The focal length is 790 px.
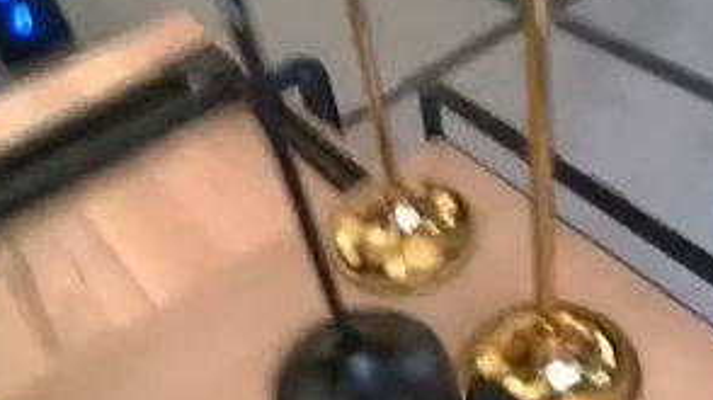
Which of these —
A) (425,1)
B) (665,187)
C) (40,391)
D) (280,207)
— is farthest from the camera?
(425,1)

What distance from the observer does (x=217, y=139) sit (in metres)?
0.689

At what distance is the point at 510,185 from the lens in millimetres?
364

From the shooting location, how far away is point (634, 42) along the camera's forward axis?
2122 mm

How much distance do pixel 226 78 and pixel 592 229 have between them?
1.447ft

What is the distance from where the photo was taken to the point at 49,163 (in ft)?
2.268

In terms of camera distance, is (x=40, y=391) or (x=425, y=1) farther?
(x=425, y=1)

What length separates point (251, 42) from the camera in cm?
19.6

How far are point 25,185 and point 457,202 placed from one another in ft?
1.489

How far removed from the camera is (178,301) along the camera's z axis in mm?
350

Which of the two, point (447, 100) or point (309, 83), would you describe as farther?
point (309, 83)

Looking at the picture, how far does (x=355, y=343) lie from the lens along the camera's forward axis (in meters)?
0.280

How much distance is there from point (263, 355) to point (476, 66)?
1940 millimetres

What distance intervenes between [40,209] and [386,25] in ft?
6.098

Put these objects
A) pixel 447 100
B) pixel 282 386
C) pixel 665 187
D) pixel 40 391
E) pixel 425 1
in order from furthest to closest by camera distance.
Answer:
1. pixel 425 1
2. pixel 665 187
3. pixel 447 100
4. pixel 40 391
5. pixel 282 386

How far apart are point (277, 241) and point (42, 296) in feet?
0.975

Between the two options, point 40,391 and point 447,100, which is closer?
point 40,391

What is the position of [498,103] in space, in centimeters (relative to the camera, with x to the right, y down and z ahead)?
(36.6, -24.6, 203.9)

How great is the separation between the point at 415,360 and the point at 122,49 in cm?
64.3

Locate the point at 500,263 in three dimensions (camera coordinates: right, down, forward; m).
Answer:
(0.061, 0.027, 0.331)

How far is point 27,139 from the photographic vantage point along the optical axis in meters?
0.718

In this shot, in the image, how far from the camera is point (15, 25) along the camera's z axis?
2.584 metres

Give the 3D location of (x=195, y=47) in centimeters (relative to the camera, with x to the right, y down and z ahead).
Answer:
(-15.1, -14.2, 76.7)
